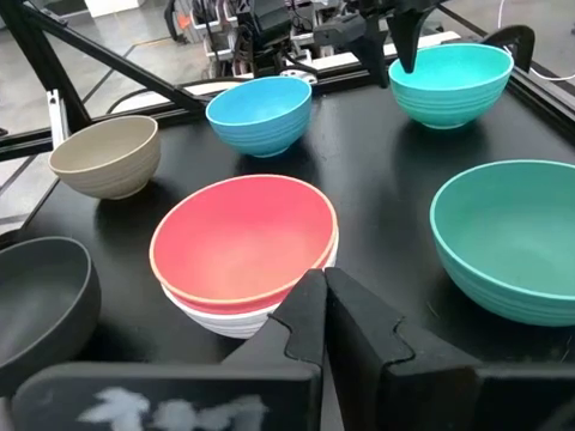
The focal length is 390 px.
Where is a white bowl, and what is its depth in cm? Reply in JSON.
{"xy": [121, 143], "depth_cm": 59.4}
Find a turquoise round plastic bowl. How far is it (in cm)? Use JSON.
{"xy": [550, 232], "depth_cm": 33.2}
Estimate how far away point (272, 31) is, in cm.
62.7
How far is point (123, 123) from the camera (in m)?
0.586
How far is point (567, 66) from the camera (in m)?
2.590
